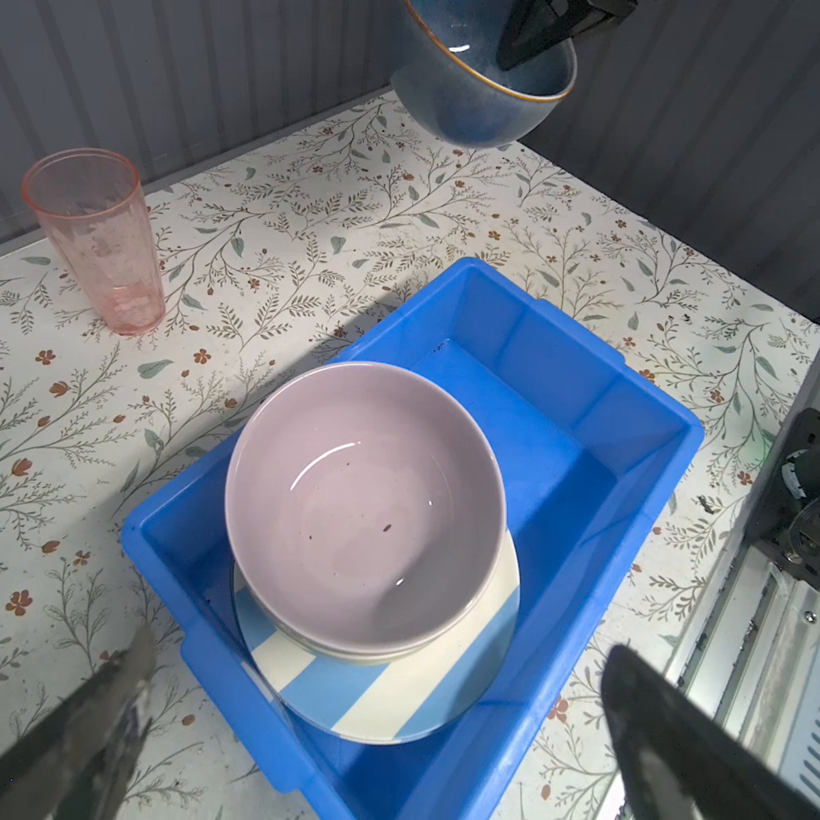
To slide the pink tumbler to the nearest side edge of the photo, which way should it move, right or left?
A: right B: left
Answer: B
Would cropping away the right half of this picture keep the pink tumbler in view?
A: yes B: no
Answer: A
